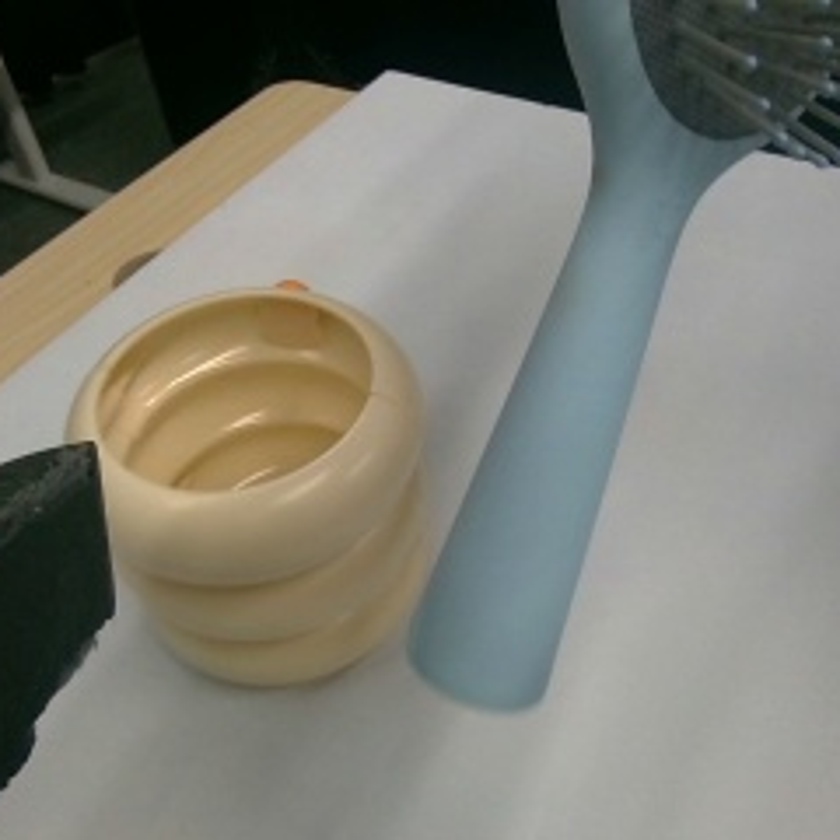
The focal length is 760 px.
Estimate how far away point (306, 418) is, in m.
0.272
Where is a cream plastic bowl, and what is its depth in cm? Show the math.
Pixel: (250, 404)
Opposite edges: (201, 298), (338, 665)
Span in pixels = sqrt((338 - 201)^2 + (665 - 298)^2) = 392 px
True span: about 12.7 cm
Distance = focal length * true span / span in pixels = 760 * 12.7 / 392 = 24.6 cm
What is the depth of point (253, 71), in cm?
137.5
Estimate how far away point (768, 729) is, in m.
0.245
